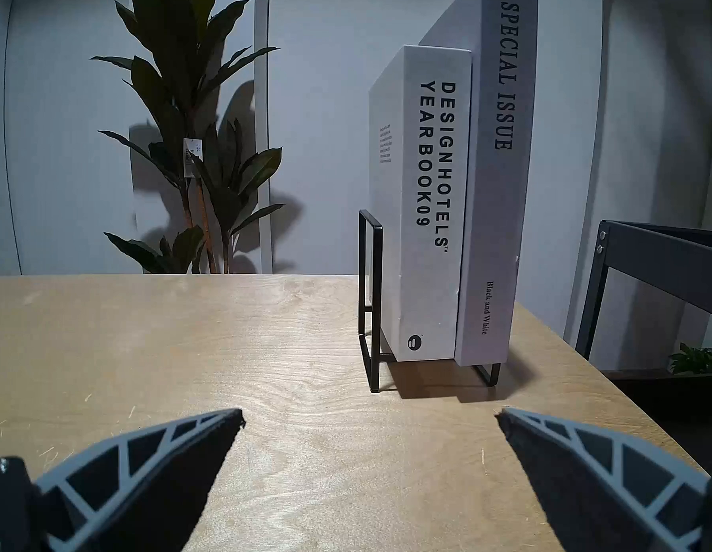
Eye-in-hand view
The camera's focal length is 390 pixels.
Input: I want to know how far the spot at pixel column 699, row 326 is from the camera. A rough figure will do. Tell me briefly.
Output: Maybe 1.6 metres.
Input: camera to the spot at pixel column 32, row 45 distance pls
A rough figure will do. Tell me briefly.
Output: Roughly 1.5 metres.
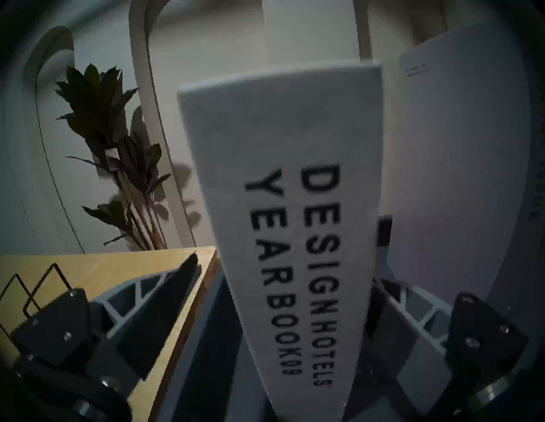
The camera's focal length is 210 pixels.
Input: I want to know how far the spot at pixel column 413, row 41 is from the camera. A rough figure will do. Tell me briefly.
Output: Maybe 1.1 metres.
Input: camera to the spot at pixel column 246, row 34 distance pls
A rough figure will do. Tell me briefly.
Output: Roughly 1.1 metres.
